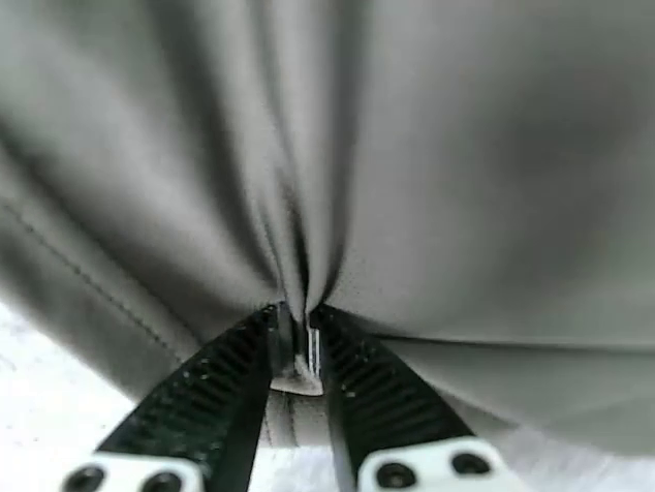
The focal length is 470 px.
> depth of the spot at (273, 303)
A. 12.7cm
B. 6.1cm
A
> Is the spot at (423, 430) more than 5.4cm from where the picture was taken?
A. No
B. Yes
B
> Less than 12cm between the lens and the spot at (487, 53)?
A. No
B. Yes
B
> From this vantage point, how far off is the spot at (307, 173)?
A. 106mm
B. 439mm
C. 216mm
A
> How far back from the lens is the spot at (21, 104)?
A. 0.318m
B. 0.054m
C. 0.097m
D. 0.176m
C
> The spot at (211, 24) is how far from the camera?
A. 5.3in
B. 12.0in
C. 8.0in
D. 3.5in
D
